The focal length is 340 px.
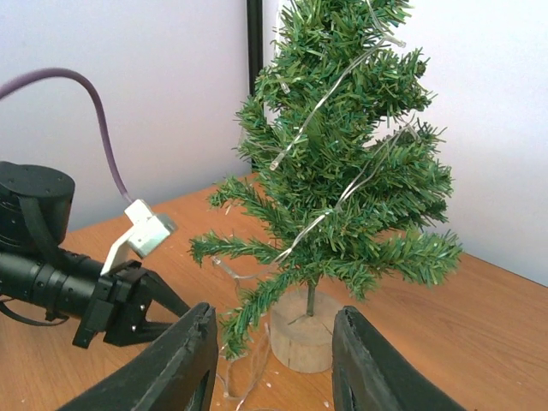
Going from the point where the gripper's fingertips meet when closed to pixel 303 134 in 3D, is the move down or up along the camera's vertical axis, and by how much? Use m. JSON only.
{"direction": "up", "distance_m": 0.084}

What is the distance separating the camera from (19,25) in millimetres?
555

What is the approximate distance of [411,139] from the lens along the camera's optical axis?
0.32 m

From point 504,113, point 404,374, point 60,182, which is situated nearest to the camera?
point 404,374

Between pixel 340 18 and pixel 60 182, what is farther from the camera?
pixel 60 182

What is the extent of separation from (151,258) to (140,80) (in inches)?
15.34

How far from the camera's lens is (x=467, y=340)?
17.55 inches

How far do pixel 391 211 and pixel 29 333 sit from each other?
0.49 metres

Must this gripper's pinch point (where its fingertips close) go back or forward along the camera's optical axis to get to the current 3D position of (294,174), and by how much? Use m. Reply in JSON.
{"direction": "forward", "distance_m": 0.195}

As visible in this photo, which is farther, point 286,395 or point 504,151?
point 504,151

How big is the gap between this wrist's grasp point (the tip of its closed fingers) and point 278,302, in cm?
35.5

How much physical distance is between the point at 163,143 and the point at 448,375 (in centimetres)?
72.1

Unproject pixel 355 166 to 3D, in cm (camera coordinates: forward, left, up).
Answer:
(26.8, -6.6, 3.0)

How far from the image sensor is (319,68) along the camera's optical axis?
0.889 feet

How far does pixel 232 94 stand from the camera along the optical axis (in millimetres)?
902

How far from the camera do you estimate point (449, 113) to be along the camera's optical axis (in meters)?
0.59

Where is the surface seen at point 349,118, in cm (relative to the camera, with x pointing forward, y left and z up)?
(24.4, -5.5, 6.2)

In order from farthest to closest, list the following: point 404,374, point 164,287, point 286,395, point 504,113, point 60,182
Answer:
point 504,113
point 286,395
point 164,287
point 60,182
point 404,374

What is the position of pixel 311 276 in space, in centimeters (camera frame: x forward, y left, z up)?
(35.2, -3.9, -7.7)

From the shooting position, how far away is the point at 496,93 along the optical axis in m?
0.53

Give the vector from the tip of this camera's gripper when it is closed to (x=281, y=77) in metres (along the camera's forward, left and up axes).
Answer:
(0.167, -0.004, 0.132)

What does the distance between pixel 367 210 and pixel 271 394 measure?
0.24 metres

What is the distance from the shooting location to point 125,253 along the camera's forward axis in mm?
322

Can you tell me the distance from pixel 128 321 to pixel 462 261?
55.7 cm

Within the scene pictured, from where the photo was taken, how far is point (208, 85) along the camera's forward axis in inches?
33.08

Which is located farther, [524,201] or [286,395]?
[524,201]

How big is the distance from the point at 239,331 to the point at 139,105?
1.999 ft
